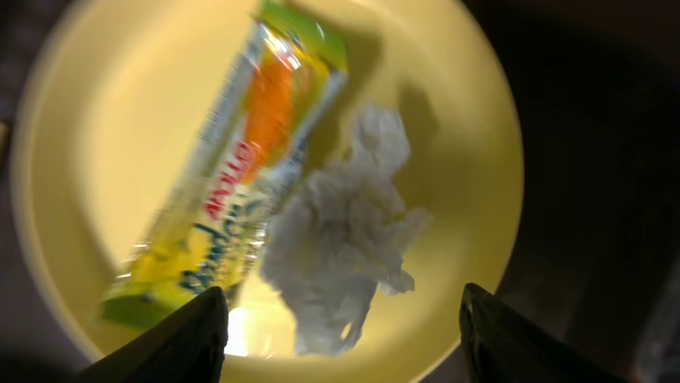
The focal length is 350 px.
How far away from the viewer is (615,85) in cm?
13.9

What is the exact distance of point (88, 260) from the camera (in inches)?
5.58

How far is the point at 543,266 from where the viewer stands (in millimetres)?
141

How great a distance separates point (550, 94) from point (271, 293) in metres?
0.142

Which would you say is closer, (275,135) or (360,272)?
(360,272)

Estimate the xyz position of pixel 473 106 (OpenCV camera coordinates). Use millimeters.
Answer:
(51, -31, 127)

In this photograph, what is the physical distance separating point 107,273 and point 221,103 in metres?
0.086

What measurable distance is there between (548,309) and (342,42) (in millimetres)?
138

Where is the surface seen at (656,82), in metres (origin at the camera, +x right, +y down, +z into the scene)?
(0.129, -0.043, 0.138)

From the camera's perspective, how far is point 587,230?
14.0 centimetres

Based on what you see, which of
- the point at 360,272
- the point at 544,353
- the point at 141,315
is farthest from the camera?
the point at 141,315

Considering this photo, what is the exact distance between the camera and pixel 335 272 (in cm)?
11.0

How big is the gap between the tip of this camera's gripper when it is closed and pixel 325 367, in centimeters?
5.5

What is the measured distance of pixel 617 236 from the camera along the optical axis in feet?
0.457

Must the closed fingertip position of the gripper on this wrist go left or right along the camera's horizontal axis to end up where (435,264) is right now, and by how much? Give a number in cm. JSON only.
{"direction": "right", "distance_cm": 3.9}

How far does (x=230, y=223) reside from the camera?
5.41 inches

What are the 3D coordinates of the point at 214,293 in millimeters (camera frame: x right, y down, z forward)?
(-33, 27, 91)

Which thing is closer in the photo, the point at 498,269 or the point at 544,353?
the point at 544,353

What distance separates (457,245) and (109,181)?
0.485 ft

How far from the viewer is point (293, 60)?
0.439 feet

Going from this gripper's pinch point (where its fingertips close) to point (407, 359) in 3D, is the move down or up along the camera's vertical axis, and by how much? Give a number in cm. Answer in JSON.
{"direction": "down", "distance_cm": 2.9}

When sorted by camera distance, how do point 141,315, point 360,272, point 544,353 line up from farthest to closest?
point 141,315
point 360,272
point 544,353

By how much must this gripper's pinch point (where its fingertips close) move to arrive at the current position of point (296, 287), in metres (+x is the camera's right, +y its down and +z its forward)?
(-0.013, -0.003, 0.018)

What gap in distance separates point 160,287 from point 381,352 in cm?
9.1

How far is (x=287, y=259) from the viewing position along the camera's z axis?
11.3 cm

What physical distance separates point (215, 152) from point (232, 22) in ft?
0.179

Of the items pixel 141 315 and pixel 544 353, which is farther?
pixel 141 315
